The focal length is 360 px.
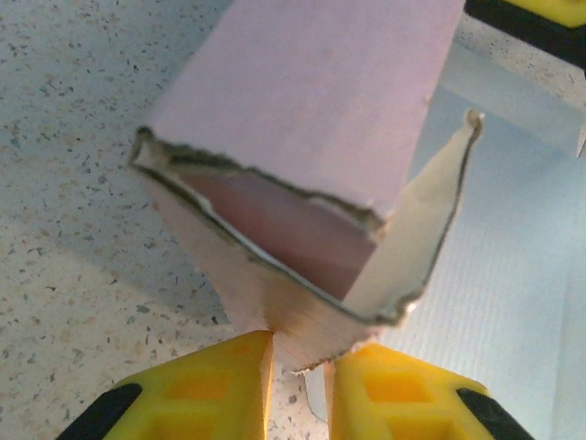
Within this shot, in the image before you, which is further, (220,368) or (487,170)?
(487,170)

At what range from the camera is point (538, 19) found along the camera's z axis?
0.263 feet

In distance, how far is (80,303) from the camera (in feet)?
0.450

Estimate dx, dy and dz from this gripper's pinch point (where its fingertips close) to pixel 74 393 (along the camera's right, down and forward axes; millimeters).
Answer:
(-81, 29, 36)

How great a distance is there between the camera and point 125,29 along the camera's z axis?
0.176 m

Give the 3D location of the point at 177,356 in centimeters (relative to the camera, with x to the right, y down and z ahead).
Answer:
(-4.7, 5.5, 14.3)

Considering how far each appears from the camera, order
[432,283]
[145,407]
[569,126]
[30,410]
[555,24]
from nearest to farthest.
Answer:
[145,407] → [555,24] → [30,410] → [432,283] → [569,126]

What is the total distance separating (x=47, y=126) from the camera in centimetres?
15.1

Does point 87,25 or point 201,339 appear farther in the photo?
point 87,25

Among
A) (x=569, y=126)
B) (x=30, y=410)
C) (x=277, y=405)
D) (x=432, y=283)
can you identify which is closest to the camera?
(x=30, y=410)

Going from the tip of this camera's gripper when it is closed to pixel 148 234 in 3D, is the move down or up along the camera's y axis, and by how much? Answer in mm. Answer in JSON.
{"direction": "up", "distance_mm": 28}

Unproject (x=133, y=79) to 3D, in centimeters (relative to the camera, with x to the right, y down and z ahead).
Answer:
(-7.7, -6.7, 17.0)

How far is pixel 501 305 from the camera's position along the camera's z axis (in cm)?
20.7

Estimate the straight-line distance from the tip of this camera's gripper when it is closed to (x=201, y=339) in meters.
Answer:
0.070

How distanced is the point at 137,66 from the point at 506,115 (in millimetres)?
248

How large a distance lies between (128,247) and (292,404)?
0.318ft

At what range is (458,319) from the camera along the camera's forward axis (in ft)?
0.637

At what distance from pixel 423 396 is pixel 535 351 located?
0.626 feet

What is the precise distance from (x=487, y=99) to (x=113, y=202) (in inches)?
10.01

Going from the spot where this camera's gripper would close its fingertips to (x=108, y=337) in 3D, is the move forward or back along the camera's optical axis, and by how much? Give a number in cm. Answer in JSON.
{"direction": "forward", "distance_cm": 4.4}

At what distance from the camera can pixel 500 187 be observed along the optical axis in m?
0.235

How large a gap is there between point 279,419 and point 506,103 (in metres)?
0.263

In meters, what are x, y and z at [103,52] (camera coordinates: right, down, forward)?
(-0.090, -0.080, 0.169)

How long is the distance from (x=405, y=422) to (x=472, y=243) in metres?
0.180

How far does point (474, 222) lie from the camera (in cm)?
21.8

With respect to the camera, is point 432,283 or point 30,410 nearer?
point 30,410

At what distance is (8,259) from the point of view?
0.437 feet
